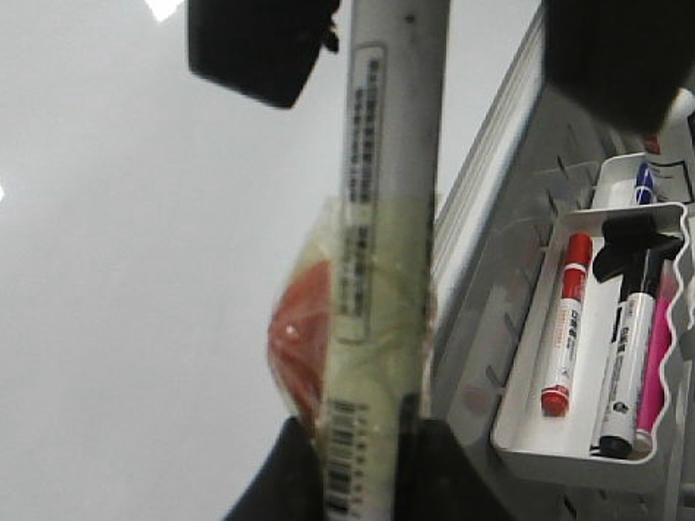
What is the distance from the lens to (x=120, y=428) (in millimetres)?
220

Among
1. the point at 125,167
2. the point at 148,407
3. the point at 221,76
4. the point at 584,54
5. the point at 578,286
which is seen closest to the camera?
the point at 584,54

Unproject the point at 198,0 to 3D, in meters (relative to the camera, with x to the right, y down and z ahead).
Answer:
(-0.025, -0.043, 0.121)

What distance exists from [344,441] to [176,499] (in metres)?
0.13

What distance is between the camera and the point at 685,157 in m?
0.50

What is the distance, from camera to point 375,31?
0.348ft

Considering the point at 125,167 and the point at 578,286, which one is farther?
the point at 578,286

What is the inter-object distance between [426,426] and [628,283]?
1.182 ft

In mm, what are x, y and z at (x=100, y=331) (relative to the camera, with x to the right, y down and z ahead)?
(-79, 23, 235)

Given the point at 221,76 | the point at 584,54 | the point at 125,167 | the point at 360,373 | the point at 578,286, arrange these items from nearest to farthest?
the point at 584,54 → the point at 360,373 → the point at 221,76 → the point at 125,167 → the point at 578,286

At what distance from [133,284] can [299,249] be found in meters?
0.06

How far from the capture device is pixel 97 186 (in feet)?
0.87

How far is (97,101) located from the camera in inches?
11.32

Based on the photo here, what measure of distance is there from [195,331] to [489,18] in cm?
25.6

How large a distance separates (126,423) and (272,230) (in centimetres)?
9.1

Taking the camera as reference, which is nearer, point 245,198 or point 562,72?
point 562,72

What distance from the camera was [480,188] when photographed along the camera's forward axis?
32.0cm

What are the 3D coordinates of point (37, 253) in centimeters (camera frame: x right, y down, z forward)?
(-10.3, -0.2, 24.5)

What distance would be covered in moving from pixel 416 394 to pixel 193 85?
0.23 metres

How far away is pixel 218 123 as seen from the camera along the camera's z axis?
29.9 centimetres

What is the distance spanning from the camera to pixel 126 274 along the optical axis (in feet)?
0.82

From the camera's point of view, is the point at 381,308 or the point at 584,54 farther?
the point at 381,308

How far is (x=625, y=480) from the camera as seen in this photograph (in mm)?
351
